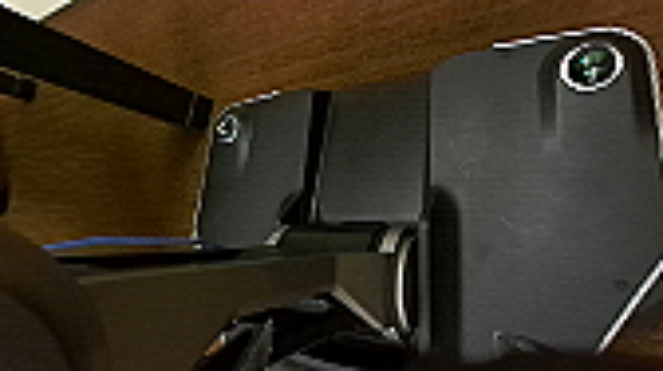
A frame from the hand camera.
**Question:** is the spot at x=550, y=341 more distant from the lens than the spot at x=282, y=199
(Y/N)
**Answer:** N

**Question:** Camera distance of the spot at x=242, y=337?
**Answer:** 14.7 centimetres

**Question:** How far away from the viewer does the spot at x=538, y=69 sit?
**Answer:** 41.7 centimetres

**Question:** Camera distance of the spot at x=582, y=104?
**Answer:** 39.1 centimetres

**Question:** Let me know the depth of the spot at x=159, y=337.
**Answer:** 15.1 centimetres

